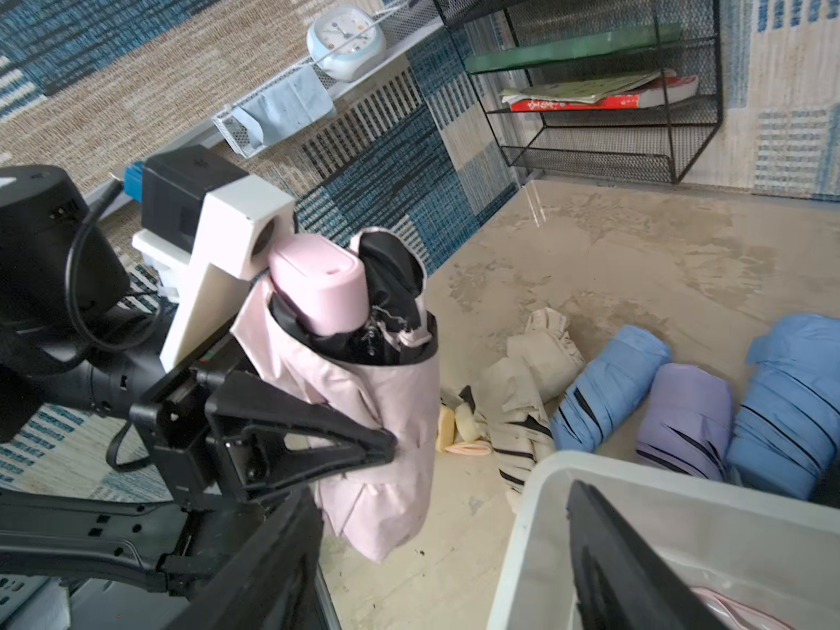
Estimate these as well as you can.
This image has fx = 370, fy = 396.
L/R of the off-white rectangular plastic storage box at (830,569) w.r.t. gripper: right
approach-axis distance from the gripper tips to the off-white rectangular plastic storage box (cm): 6.3
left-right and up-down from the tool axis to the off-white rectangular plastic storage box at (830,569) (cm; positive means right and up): (21.9, -13.4)
